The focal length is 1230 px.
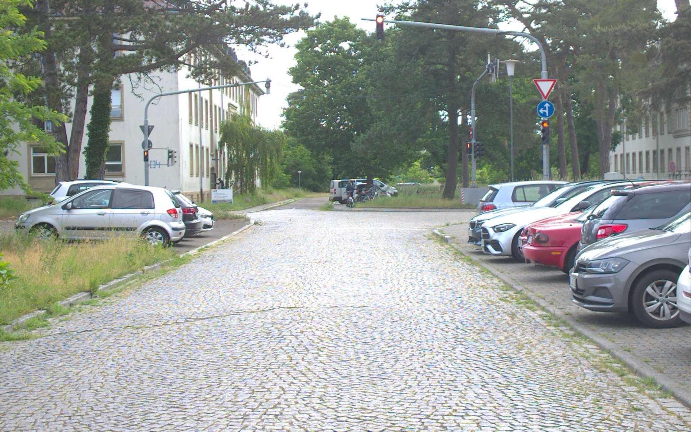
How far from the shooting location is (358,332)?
12.3 meters

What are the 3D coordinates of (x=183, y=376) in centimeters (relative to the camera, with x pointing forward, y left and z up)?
(958, 124, -127)

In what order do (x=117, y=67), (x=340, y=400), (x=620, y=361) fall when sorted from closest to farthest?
(x=340, y=400)
(x=620, y=361)
(x=117, y=67)

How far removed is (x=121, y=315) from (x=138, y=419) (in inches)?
273

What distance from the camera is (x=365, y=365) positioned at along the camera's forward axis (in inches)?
401

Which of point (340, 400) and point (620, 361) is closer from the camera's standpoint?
point (340, 400)

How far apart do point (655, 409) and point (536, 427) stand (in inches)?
54.7

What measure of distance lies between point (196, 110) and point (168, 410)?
235ft

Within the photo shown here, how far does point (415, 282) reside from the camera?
60.3 ft

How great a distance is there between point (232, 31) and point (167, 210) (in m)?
18.9

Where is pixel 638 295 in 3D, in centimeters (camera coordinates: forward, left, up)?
(1269, -304, -85)

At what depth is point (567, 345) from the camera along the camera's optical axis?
11.9 metres

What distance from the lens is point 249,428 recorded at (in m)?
7.63

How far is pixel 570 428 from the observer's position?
7.63 meters

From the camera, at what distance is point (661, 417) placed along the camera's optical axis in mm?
8363

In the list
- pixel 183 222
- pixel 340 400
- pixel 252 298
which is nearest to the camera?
pixel 340 400

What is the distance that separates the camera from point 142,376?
9.86 meters

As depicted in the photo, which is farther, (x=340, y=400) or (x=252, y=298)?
(x=252, y=298)

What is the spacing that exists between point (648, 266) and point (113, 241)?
1544 centimetres

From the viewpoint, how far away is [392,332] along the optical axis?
40.3ft

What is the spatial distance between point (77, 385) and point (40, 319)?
15.8ft

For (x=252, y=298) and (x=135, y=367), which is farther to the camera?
(x=252, y=298)

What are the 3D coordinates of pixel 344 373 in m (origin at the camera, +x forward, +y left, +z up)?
(9.71, -0.01, -1.26)
